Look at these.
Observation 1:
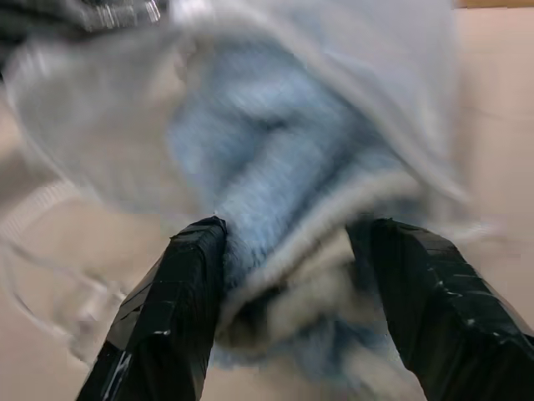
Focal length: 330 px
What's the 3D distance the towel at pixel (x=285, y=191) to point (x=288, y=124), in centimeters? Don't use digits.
two centimetres

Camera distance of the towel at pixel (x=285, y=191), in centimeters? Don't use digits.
eight centimetres

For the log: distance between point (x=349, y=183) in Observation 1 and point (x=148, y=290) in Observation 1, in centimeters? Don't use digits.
five centimetres

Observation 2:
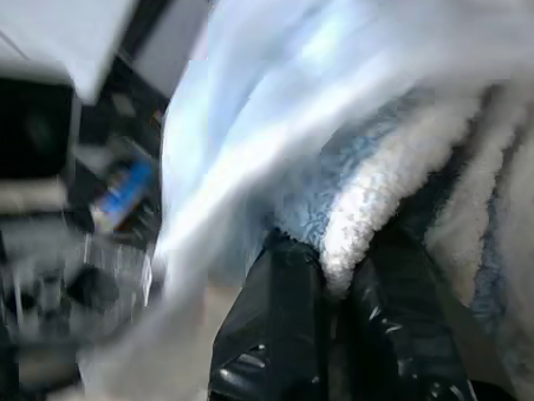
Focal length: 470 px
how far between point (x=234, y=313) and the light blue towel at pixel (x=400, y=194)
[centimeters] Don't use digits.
three centimetres

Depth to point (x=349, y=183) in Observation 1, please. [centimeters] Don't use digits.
eight centimetres

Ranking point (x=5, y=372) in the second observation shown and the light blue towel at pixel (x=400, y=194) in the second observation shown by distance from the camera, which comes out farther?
point (x=5, y=372) in the second observation shown

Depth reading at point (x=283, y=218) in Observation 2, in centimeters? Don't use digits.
eight centimetres

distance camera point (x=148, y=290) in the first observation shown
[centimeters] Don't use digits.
six centimetres

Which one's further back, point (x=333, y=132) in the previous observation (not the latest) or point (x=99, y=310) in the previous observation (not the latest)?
point (x=99, y=310) in the previous observation (not the latest)

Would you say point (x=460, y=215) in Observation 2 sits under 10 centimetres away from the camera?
yes

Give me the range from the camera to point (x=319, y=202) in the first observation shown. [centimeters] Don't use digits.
eight centimetres

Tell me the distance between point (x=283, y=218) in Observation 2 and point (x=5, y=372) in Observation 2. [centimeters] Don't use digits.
eleven centimetres

